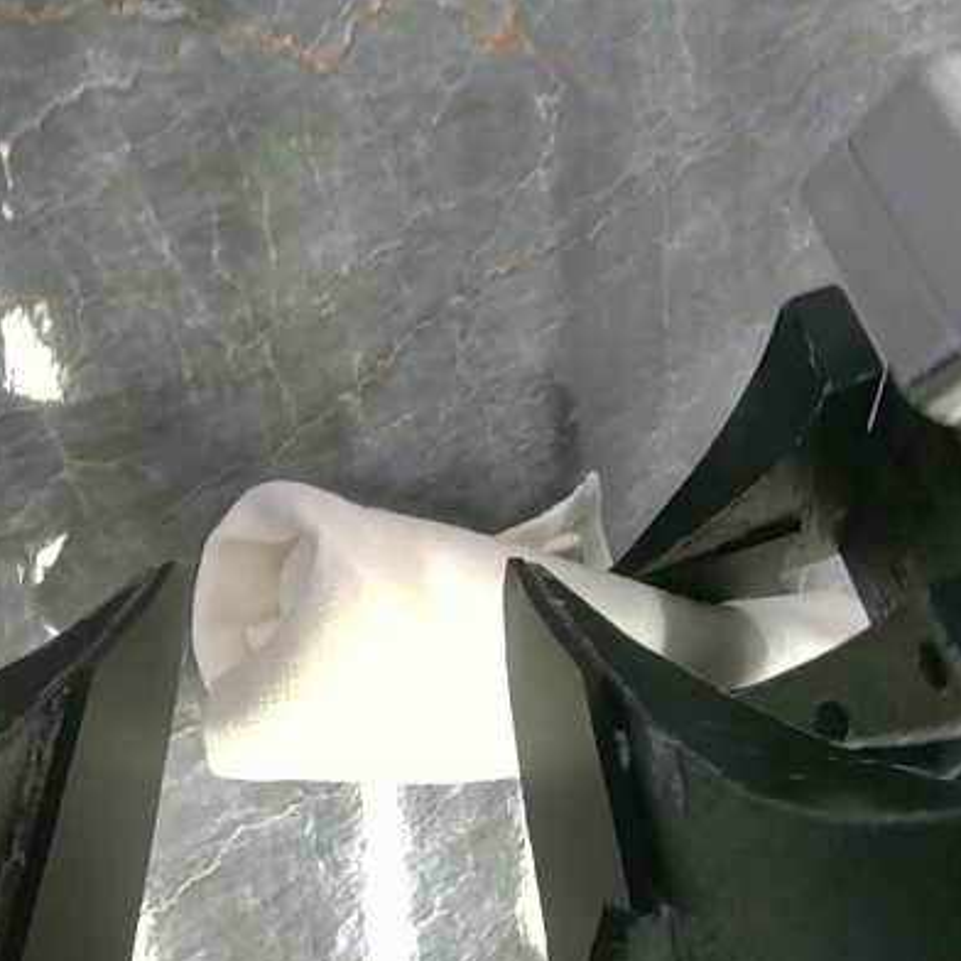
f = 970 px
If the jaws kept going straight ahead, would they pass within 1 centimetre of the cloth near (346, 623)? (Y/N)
N
